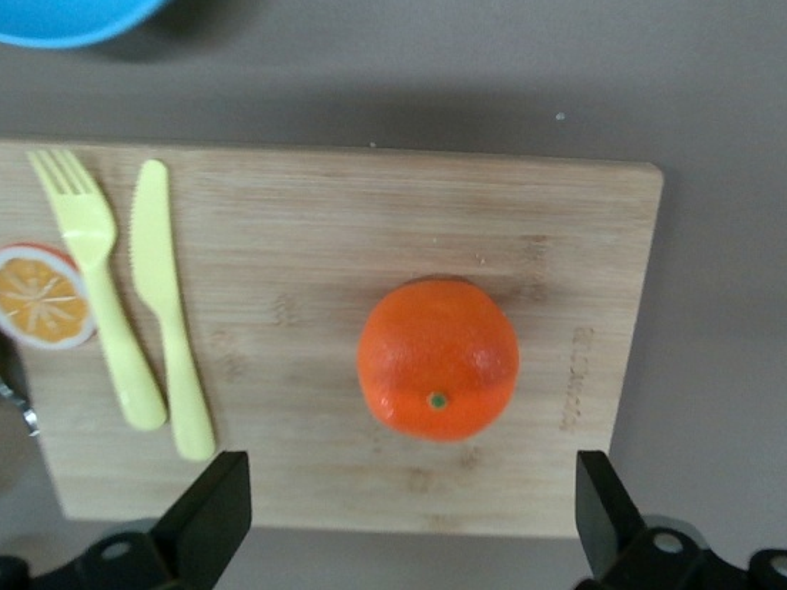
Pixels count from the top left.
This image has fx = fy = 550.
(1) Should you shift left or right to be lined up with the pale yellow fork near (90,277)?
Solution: left
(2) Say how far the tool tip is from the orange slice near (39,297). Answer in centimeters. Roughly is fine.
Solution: Roughly 23 centimeters.
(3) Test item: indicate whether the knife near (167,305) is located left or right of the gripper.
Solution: It's left for the knife near (167,305).
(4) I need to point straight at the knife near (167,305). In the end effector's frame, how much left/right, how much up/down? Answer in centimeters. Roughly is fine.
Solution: The sideways and vertical offset from the gripper's axis to the knife near (167,305) is 13 centimeters to the left and 3 centimeters up.
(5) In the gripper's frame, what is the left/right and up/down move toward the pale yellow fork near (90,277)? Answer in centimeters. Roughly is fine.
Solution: Go 16 centimeters to the left and 4 centimeters up.
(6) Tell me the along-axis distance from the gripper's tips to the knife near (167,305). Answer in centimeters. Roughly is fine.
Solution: The knife near (167,305) is 11 centimeters ahead.
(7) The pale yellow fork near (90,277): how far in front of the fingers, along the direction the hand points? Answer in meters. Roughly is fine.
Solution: Something like 0.10 meters.
